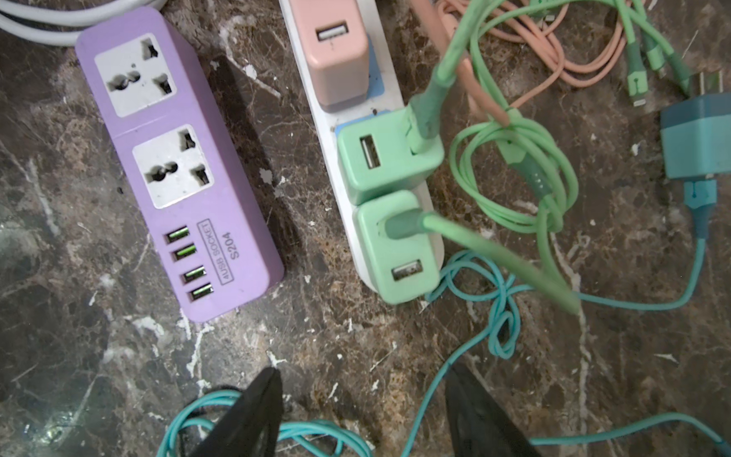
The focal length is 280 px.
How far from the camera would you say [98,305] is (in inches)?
6.95

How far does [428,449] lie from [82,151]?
0.285 metres

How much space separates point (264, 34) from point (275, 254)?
13.4 cm

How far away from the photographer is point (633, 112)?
0.194m

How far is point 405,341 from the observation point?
18.7 centimetres

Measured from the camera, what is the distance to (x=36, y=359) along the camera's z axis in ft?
0.575

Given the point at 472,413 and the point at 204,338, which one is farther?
the point at 204,338

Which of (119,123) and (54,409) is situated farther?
(54,409)

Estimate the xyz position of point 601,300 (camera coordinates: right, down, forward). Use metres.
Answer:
(0.160, 0.046, 0.192)

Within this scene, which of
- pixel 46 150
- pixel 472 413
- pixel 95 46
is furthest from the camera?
pixel 46 150

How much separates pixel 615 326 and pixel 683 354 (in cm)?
5.3

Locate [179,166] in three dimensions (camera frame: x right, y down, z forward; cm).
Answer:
(-9.9, -3.1, 14.8)

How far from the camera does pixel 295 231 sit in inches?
7.17

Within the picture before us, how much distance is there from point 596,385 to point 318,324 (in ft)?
0.634

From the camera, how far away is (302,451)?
0.606 ft

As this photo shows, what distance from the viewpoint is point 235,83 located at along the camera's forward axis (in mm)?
178

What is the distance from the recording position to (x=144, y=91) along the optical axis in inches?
5.75
